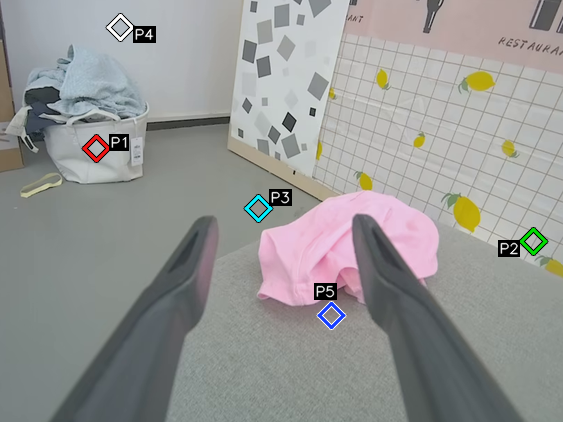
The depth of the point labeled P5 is 34.2 centimeters.
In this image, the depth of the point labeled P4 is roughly 147.9 centimeters.
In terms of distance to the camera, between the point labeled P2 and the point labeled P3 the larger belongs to the point labeled P3.
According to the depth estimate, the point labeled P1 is 121.6 centimeters from the camera.
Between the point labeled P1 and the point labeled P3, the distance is 64.4 centimeters.
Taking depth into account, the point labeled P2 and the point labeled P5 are 84.4 centimeters apart.
